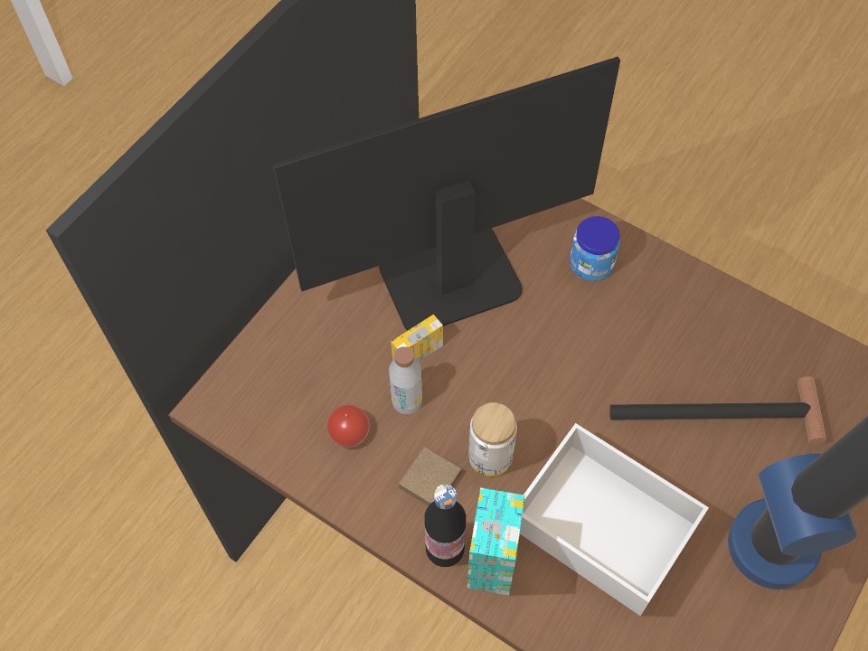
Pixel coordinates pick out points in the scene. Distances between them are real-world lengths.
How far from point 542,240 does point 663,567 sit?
2.044ft

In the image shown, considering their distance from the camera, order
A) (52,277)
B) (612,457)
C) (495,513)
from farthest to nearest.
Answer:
(52,277), (612,457), (495,513)

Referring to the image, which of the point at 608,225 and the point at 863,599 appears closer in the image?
the point at 608,225

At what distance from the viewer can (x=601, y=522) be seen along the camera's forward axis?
1.681m

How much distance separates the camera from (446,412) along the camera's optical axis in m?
1.779

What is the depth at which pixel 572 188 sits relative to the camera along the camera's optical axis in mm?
1803

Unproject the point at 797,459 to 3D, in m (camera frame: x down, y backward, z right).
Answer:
(0.185, -1.482, 0.499)

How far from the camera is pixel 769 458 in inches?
68.28

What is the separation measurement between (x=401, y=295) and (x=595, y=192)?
128.5cm

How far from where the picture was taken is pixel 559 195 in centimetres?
180.6

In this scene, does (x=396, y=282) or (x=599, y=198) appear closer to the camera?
(x=396, y=282)

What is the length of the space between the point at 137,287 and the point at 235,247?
0.229m

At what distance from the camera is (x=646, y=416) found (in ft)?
5.748

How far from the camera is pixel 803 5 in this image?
11.040 feet

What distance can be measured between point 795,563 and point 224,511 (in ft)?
3.895

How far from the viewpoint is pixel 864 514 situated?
168.7cm

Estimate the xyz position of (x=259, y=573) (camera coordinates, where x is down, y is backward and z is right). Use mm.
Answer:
(572, -2487, -403)

